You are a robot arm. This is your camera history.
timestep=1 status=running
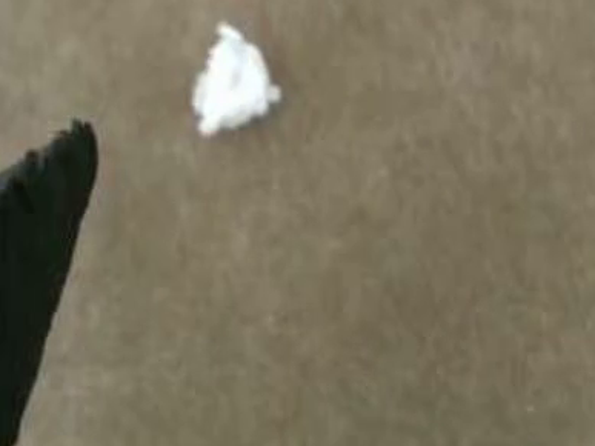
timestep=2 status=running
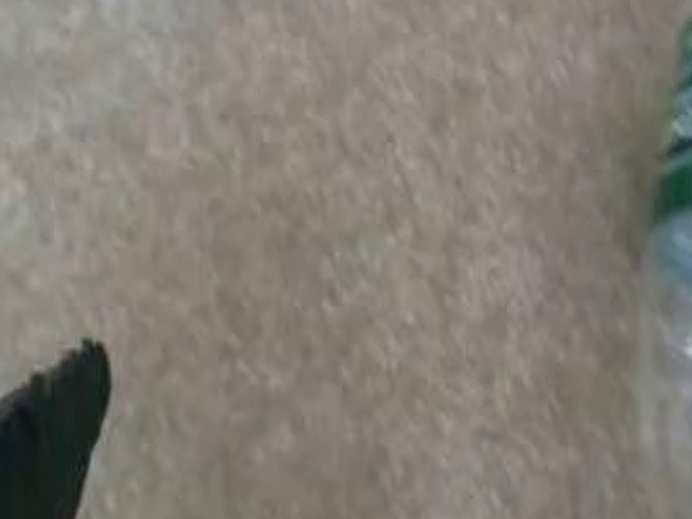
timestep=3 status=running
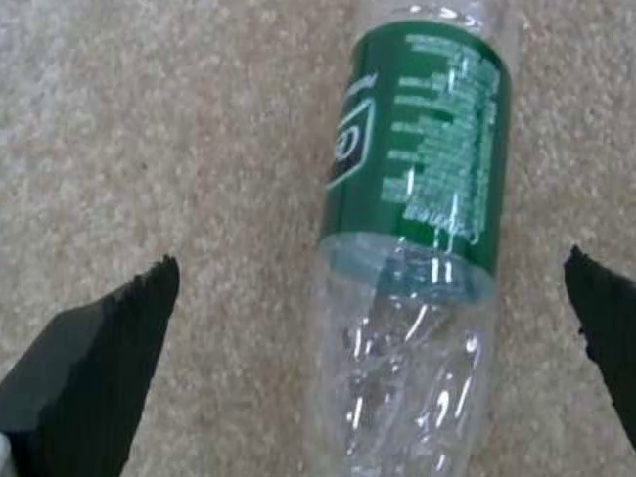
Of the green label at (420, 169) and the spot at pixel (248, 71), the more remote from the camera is the spot at pixel (248, 71).
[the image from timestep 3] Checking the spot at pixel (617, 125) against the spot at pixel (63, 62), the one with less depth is the spot at pixel (617, 125).
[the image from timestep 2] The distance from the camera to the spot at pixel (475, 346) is 308 mm.
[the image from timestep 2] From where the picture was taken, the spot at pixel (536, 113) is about 333 mm away.
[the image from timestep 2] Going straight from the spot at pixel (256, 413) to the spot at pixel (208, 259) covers 55 mm.
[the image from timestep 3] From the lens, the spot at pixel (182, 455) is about 198 mm away.
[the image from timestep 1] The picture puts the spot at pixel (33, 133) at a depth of 633 mm.
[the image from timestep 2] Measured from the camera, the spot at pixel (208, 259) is 342 mm away.
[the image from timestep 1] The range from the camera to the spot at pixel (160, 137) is 603 mm.
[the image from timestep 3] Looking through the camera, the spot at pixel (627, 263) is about 186 mm away.
